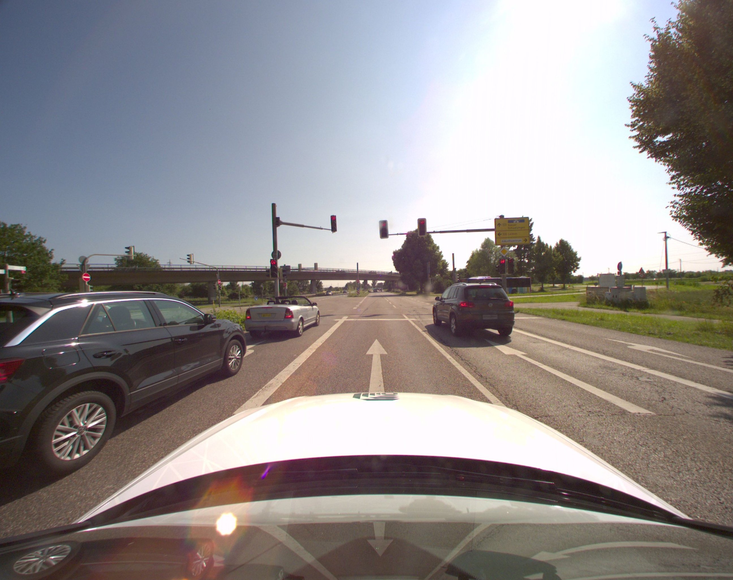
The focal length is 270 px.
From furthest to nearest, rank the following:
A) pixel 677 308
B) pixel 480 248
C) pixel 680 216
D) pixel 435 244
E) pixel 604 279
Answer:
pixel 435 244, pixel 480 248, pixel 604 279, pixel 677 308, pixel 680 216

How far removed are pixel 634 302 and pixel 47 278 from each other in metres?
59.9

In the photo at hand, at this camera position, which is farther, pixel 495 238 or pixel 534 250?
pixel 534 250

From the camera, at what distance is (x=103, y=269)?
4493cm

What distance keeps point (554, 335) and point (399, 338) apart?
190 inches

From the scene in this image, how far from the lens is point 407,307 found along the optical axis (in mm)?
20948

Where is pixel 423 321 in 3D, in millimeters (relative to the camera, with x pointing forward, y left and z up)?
(12257, -2328, -1476)

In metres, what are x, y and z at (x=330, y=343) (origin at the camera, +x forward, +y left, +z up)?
(7.63, 1.14, -1.51)

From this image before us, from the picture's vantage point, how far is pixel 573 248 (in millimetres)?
72134

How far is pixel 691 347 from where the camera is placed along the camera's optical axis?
6.64 metres

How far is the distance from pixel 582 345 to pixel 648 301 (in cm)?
1406

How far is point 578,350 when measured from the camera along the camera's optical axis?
6.42 metres

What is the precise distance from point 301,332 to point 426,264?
2095 inches

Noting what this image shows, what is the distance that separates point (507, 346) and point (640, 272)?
43.4 meters

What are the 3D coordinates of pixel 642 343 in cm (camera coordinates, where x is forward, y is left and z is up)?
(718, -709, -141)

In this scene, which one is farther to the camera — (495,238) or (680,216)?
(495,238)

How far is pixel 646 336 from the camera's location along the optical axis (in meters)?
8.07

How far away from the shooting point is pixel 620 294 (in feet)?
58.7

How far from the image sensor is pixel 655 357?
5755 millimetres

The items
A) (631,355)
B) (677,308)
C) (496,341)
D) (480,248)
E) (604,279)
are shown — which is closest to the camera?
(631,355)

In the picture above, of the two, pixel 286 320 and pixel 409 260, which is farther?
pixel 409 260

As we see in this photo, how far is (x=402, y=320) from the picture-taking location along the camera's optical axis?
510 inches

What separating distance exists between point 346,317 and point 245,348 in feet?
30.5
